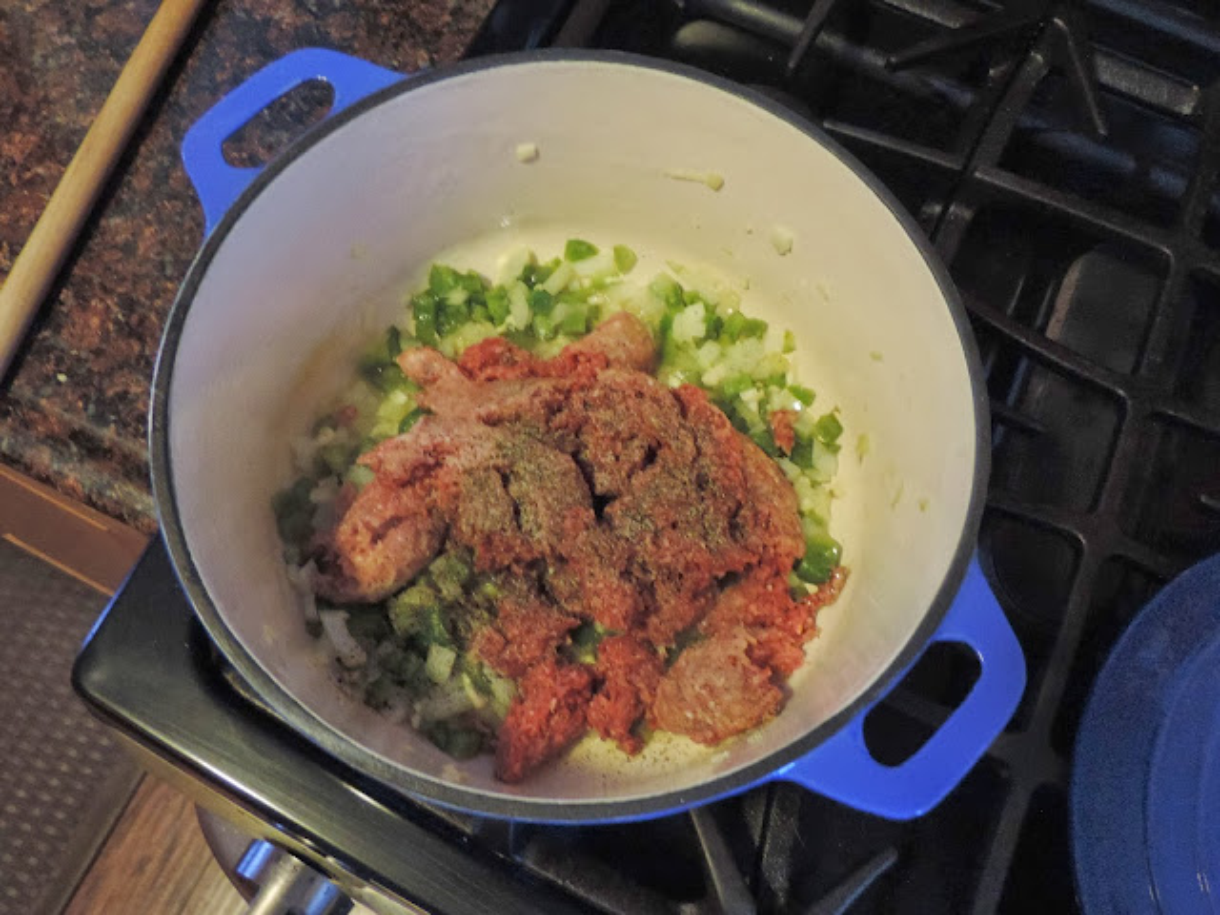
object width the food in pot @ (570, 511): 8.0 inches.
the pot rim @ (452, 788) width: 9.6 inches.
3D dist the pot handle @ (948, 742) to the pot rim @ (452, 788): 6.0 inches.
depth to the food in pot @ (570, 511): 20.0 inches.
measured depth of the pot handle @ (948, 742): 16.7 inches.
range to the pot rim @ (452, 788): 15.7 inches.
